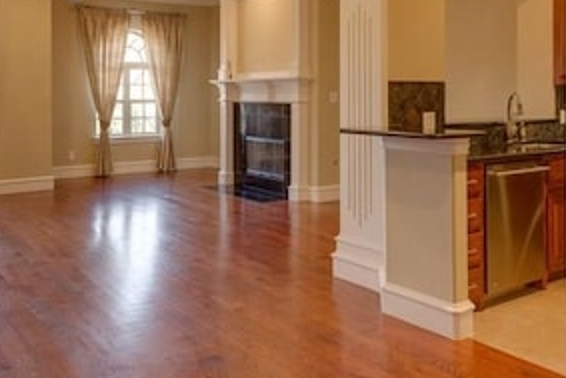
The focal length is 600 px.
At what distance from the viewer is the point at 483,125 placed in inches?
200

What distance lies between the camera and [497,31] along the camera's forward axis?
5349mm

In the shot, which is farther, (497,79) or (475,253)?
(497,79)

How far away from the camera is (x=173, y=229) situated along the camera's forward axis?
582 cm

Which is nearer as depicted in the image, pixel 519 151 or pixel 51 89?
pixel 519 151

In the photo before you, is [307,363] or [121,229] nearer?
[307,363]

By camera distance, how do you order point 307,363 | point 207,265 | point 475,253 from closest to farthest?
point 307,363, point 475,253, point 207,265

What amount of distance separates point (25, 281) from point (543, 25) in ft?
15.8

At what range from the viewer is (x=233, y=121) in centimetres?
870

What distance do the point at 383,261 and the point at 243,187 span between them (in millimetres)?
4482

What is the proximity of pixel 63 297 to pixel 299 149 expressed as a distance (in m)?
4.07

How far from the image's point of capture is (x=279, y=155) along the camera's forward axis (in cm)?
796

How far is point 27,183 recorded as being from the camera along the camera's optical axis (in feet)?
25.5

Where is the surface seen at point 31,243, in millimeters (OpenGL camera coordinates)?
(-2205, -451, -5183)

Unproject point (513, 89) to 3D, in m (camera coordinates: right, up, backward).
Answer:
(2.06, 0.93, -5.45)

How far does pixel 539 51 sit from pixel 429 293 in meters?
3.01

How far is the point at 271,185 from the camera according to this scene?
8144 millimetres

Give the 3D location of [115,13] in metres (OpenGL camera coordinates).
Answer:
(-2.65, 2.77, -8.90)

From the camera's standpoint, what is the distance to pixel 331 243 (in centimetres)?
537

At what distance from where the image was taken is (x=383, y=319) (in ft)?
11.9

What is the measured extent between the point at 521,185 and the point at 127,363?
2577 mm

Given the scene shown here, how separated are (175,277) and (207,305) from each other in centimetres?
63

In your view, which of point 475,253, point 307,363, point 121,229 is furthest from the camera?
point 121,229
